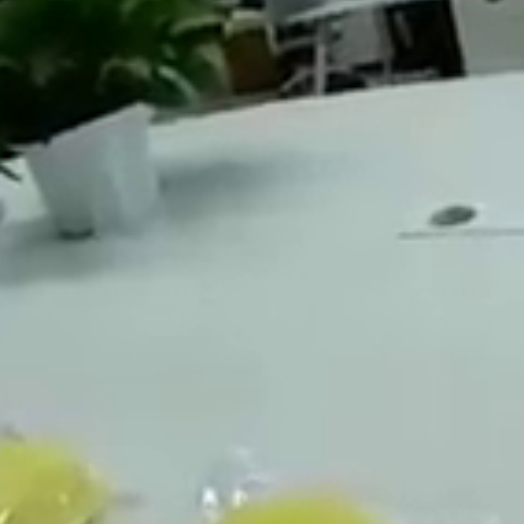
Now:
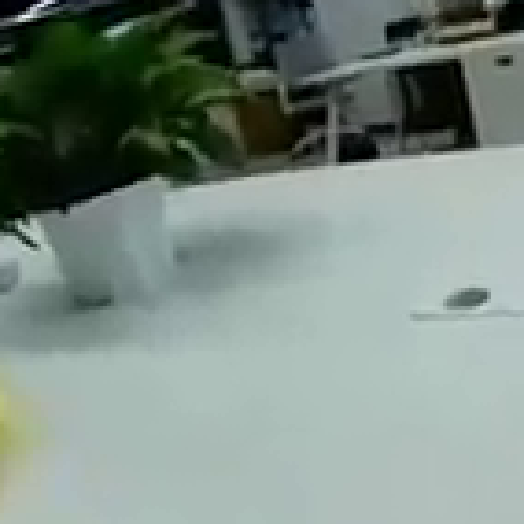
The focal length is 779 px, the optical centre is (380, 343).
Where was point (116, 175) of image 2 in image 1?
[97, 103]
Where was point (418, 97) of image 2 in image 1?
[407, 35]
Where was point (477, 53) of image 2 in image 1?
out of view
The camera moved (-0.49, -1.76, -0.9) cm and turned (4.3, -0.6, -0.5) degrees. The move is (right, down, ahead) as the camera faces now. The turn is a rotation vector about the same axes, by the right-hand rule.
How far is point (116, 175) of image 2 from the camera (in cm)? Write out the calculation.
In image 1: (97, 103)
Lens distortion: too large to triangulate
Estimated depth ≈ 80.7 cm
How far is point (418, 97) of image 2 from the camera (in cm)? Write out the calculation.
In image 1: (407, 35)
Lens distortion: too large to triangulate
Estimated depth ≈ 435.5 cm
